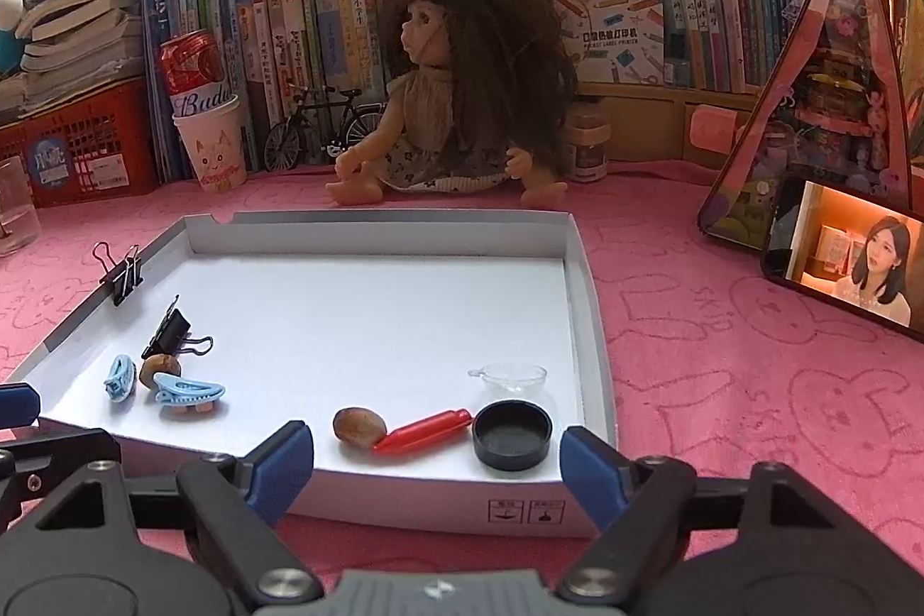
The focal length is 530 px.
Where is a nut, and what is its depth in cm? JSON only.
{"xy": [355, 426], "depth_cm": 21.8}
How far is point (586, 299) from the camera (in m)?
0.265
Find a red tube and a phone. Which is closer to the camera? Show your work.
Red tube: pixel (433, 429), depth: about 22.1 cm
Phone: pixel (851, 263), depth: about 27.9 cm
Depths: 22.1 < 27.9
Closer: red tube
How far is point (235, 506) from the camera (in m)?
0.074
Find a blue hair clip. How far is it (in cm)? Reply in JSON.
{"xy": [122, 375], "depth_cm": 24.8}
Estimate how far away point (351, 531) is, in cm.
18.7
